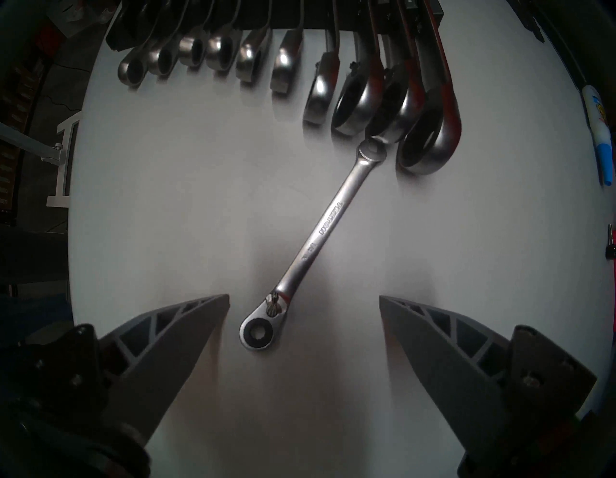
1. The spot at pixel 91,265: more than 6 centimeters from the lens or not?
yep
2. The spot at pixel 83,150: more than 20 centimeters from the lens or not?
nope
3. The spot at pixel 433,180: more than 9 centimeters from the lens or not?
yep
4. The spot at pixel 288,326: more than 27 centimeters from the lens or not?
nope
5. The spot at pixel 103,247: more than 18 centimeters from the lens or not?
nope
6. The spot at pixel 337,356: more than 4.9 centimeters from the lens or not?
yep
